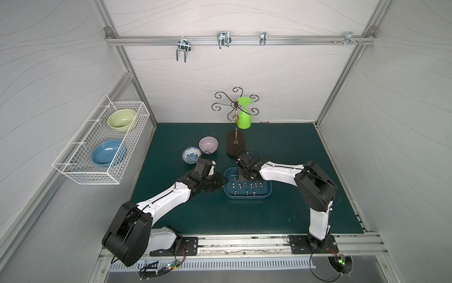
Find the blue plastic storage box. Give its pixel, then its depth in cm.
(235, 188), 91.2 cm
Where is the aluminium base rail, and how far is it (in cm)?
(332, 246), 75.1 cm
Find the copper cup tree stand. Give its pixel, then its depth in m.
(236, 139), 1.078 m
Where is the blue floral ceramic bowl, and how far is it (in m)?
(191, 154), 1.053 m
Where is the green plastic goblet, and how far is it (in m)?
(244, 118), 0.947 m
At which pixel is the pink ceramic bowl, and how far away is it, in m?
(207, 144), 1.070 m
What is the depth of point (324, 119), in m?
1.217
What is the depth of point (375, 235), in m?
0.798
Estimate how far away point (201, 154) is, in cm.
103.8
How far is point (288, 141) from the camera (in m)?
1.136
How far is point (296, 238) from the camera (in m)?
0.770
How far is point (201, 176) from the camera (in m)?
0.672
